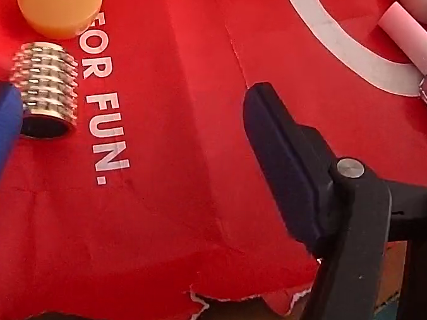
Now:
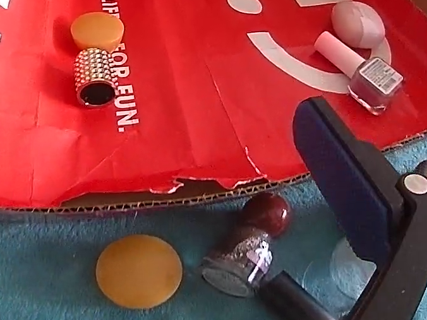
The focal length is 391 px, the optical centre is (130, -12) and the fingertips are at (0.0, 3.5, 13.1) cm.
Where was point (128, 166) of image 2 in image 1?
[115, 253]
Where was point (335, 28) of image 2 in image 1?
out of view
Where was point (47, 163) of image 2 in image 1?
out of view
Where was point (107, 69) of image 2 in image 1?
[60, 89]
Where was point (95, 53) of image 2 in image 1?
[43, 57]
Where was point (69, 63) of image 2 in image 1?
[10, 62]
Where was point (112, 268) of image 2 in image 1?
out of view
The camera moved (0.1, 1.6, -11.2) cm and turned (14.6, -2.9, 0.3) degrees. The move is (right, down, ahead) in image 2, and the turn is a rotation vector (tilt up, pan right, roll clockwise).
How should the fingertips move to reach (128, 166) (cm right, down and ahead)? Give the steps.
In image 1: (115, 253)
Lens distortion: too large to triangulate
Depth by eye ~ 19.6 cm
Right of the camera ~ -0.1 cm
Down from the camera ~ 9.7 cm
From the fingertips = (right, down, depth) - fingertips = (-0.1, 9.7, 19.6) - (0.0, 3.5, 13.1) = (-0.1, 6.2, 6.5) cm
Is that point where the fingertips would close? no
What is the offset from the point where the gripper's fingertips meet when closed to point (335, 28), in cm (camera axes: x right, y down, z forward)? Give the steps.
In image 1: out of view, so can't triangulate
Depth by eye ~ 28.9 cm
Right of the camera ~ 16.9 cm
Down from the camera ~ 3.3 cm
From the fingertips = (right, down, depth) - fingertips = (16.9, 3.3, 28.9) - (0.0, 3.5, 13.1) = (16.9, -0.2, 15.8) cm
Is that point where the fingertips would close? no
